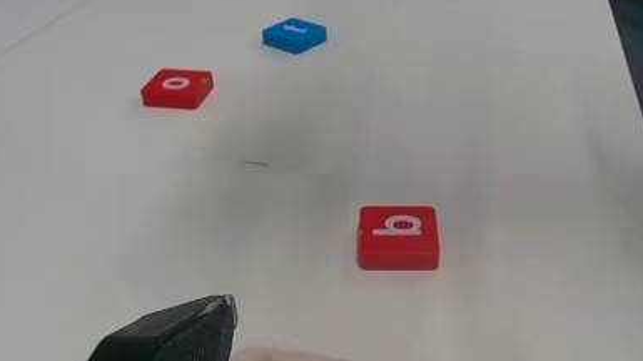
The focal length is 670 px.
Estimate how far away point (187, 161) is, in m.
0.329
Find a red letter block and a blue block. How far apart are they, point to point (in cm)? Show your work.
Red letter block: at (396, 236), depth ~ 26.4 cm
Blue block: at (293, 35), depth ~ 44.5 cm
Difference in the image plane ~ 15.7 cm
Depth difference = 44.5 - 26.4 = 18.1 cm
Distance = sqrt(difference in the image plane**2 + depth difference**2) = sqrt(15.7**2 + 18.1**2) = 24.0 cm
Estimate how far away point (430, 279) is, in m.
0.259
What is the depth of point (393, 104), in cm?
38.8
